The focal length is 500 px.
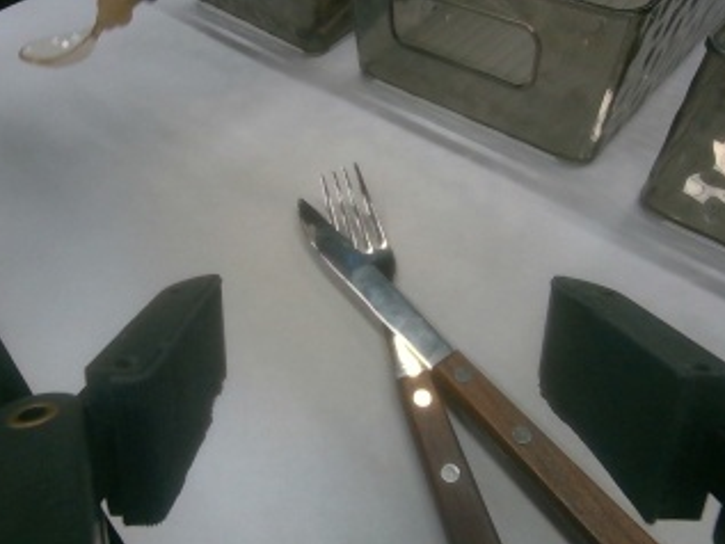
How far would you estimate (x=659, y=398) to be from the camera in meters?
0.072

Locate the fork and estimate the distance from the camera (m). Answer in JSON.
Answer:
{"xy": [357, 209], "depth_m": 0.246}

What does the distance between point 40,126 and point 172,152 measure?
4.21 inches

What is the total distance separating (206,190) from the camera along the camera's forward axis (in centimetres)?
26.3

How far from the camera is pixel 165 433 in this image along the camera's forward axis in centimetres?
6.9

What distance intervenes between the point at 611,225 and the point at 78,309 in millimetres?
246

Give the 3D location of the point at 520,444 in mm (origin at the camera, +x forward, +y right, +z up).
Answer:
(163, 51, -56)

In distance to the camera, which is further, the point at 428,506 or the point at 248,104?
the point at 248,104

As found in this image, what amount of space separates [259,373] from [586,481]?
4.76 inches

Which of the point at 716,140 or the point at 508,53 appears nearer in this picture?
the point at 716,140

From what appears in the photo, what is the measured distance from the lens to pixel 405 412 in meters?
0.178

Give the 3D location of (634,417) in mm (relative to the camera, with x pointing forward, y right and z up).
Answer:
(77, 41, -22)

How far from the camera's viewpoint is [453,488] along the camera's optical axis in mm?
160

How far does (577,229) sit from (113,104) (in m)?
0.292

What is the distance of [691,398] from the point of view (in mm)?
68

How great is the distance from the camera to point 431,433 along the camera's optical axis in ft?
0.559

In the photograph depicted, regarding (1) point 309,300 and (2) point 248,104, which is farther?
(2) point 248,104

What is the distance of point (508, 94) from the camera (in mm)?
243
